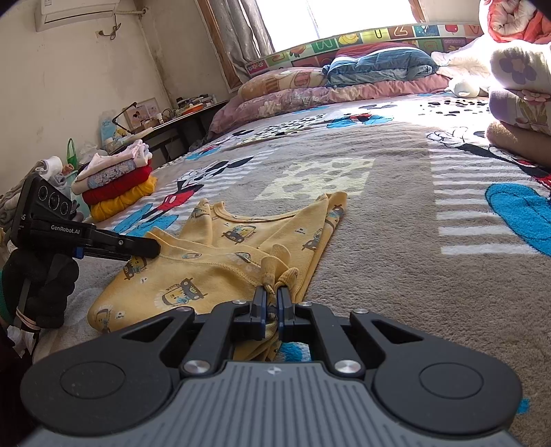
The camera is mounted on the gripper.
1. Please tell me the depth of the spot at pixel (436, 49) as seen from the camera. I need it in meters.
Around 1.002 meters.
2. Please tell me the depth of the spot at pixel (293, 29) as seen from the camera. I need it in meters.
Around 1.352 meters.
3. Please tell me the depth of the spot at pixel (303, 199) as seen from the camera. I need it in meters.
Around 0.292 meters.
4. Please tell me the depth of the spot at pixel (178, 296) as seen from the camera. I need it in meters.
Around 0.166 meters.
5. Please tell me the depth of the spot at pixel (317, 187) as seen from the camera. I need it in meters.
Around 0.310 meters.
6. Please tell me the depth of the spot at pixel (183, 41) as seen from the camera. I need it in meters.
Around 1.694 meters.
